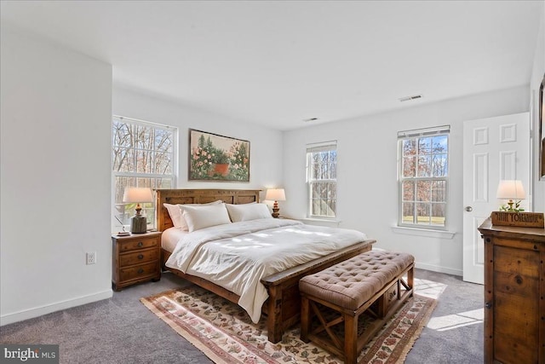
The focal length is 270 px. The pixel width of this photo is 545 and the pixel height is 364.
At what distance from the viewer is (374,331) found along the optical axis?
2133mm

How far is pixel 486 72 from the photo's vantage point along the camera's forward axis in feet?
9.63

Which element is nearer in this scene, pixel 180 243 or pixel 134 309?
pixel 134 309

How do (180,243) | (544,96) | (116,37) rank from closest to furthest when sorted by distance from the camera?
1. (544,96)
2. (116,37)
3. (180,243)

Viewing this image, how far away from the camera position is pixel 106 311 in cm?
251

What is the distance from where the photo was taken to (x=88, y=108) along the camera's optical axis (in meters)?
2.72

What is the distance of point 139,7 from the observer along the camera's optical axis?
6.31ft

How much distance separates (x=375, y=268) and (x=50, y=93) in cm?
338

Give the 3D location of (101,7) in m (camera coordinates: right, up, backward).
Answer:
(-1.23, 1.26, -1.92)

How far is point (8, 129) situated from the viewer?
89.1 inches

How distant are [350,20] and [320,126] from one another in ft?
10.6

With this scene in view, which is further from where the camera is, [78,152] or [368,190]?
[368,190]

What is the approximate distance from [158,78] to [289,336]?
9.88 feet

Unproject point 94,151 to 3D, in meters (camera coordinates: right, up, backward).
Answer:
(-1.84, 0.32, -2.76)

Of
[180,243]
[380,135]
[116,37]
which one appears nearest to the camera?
[116,37]

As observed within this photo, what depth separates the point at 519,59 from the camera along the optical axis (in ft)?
8.65

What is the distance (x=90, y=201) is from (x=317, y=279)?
237 cm

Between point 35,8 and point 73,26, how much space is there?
24cm

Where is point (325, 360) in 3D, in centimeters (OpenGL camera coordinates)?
(37, -123, -184)

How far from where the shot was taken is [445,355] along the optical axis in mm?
1895

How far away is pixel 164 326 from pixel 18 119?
218 cm

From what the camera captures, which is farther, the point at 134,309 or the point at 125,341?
the point at 134,309

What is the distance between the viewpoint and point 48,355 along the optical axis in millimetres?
1870
